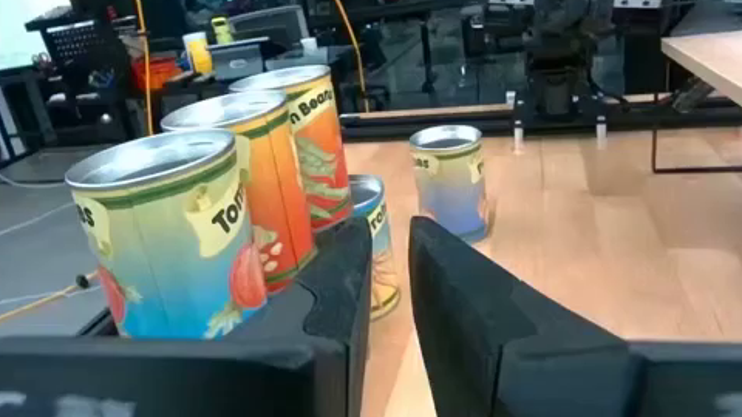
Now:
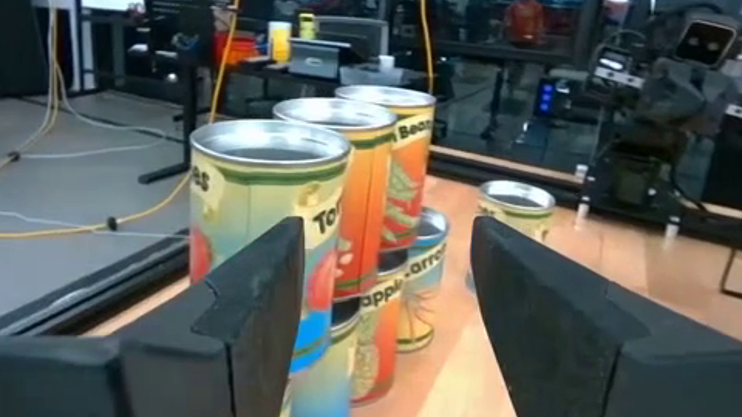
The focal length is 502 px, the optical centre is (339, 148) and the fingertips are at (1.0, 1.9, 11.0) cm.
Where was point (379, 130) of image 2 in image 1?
[269, 114]
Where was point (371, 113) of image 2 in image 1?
[263, 99]
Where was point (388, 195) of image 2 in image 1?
[307, 174]
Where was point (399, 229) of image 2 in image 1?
[330, 204]
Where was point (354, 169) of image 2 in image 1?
[254, 159]
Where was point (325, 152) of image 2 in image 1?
[209, 151]
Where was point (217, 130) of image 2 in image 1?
[98, 161]
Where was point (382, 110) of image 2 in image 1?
[274, 93]
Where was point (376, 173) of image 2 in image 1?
[281, 157]
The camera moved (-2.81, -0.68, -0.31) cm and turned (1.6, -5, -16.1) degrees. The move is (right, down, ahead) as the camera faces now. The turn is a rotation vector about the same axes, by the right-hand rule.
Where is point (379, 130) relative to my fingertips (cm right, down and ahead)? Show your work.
Match in image 1: (269, 114)
Lens distortion: small
Without the rotation = (269, 114) rotated by (-1.6, 5, 16.1) degrees = (323, 116)
Parallax in x = 323 - 379 = -56 px
Pixels from centre = 323 - 339 = -16 px
Depth = (focal length * move right - pixels from centre * move ahead) / parallax = (502 * (-2.81) - (-16) * (-0.31)) / (-56) = (-1410.62 - 4.96) / (-56) = -1415.58 / (-56) = 25.3 cm
Right of the camera = (x - centre x) * depth / focal length = (379 - 339) * 25.3 / 502 = 2.0 cm
Down from the camera = (y - centre y) * depth / focal length = (130 - 148) * 25.3 / 502 = -0.9 cm
Offset = (right, down, depth) - fingertips = (2.0, -0.9, 25.3) - (1.0, 1.9, 11.0) = (1.0, -2.8, 14.3) cm
Between the fingers? no
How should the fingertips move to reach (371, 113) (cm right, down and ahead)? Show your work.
Match in image 1: (263, 99)
Lens distortion: small
Without the rotation = (263, 99) rotated by (-1.6, 5, 16.1) degrees = (321, 100)
Parallax in x = 321 - 371 = -50 px
Pixels from centre = 321 - 339 = -18 px
Depth = (focal length * move right - pixels from centre * move ahead) / parallax = (502 * (-2.81) - (-18) * (-0.31)) / (-50) = (-1410.62 - 5.58) / (-50) = -1416.2 / (-50) = 28.3 cm
Right of the camera = (x - centre x) * depth / focal length = (371 - 339) * 28.3 / 502 = 1.8 cm
Down from the camera = (y - centre y) * depth / focal length = (113 - 148) * 28.3 / 502 = -2.0 cm
Offset = (right, down, depth) - fingertips = (1.8, -2.0, 28.3) - (1.0, 1.9, 11.0) = (0.8, -3.9, 17.3) cm
Between the fingers? no
